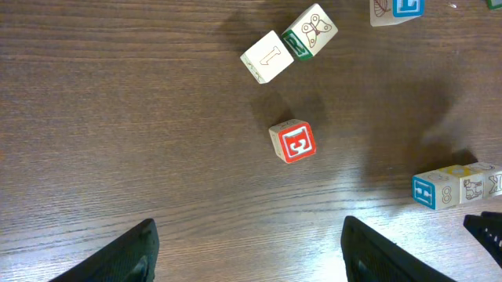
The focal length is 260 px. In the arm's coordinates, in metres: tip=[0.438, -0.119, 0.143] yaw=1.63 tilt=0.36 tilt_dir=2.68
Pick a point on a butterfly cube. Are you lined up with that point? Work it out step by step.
Butterfly cube: pixel (307, 35)
Where the gripper would land: (221, 153)
Gap right in the image ≈ 0.069 m
Gap up in the image ≈ 0.103 m
Image right, in the arm's axes = (cos(yaw), sin(yaw)) = (cos(1.63), sin(1.63)) = (-0.059, 0.998)
Image up, in the arm's axes = (-sin(yaw), cos(yaw)) = (-0.998, -0.059)
Move = gap right × image right + gap up × image up = 0.069 × (-0.059, 0.998) + 0.103 × (-0.998, -0.059) = (-0.107, 0.063) m
New position = tip + move = (0.438, -0.119) + (-0.107, 0.063) = (0.331, -0.056) m
Distance to move = √((-0.107)² + 0.063²) = 0.124 m
Lined up (within 0.02 m)? 0.124 ≥ 0.02, so no
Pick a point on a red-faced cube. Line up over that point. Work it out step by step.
Red-faced cube: pixel (292, 136)
Where the gripper would land: (221, 153)
Gap right in the image ≈ 0.059 m
Gap up in the image ≈ 0.019 m
Image right, in the arm's axes = (cos(yaw), sin(yaw)) = (cos(1.63), sin(1.63)) = (-0.059, 0.998)
Image up, in the arm's axes = (-sin(yaw), cos(yaw)) = (-0.998, -0.059)
Move = gap right × image right + gap up × image up = 0.059 × (-0.059, 0.998) + 0.019 × (-0.998, -0.059) = (-0.022, 0.058) m
New position = tip + move = (0.438, -0.119) + (-0.022, 0.058) = (0.416, -0.061) m
Distance to move = √((-0.022)² + 0.058²) = 0.062 m
Lined up before the move (within 0.02 m)? 0.062 ≥ 0.02, so no
